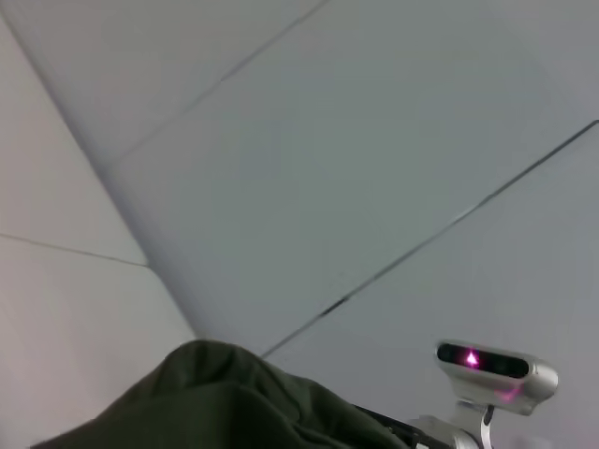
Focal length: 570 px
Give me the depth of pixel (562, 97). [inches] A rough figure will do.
32 inches
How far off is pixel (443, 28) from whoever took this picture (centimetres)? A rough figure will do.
85 centimetres
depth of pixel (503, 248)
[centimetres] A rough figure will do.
79 centimetres
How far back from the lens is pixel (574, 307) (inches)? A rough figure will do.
30 inches
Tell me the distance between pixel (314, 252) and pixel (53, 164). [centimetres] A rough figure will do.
37 centimetres
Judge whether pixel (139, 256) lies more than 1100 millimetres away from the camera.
nope
